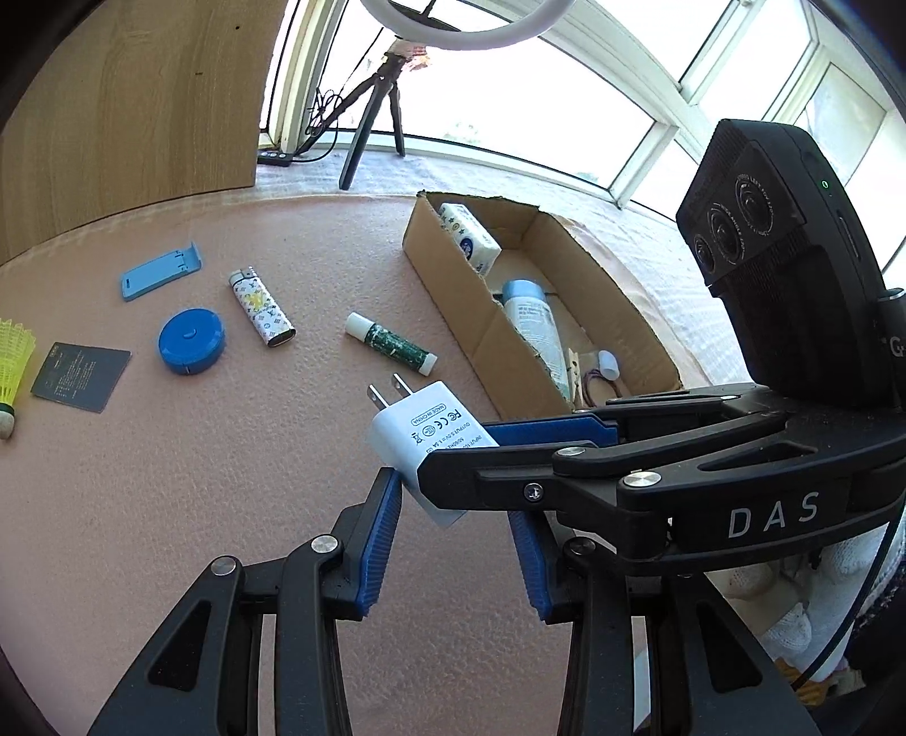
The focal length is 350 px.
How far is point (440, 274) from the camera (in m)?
0.277
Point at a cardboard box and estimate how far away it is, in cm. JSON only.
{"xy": [593, 315], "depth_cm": 34.6}
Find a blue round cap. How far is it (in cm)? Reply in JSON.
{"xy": [193, 338], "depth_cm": 18.0}
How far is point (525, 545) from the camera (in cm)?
8.4
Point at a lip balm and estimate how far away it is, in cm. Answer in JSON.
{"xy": [388, 343], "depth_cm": 23.8}
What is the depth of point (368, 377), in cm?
23.2
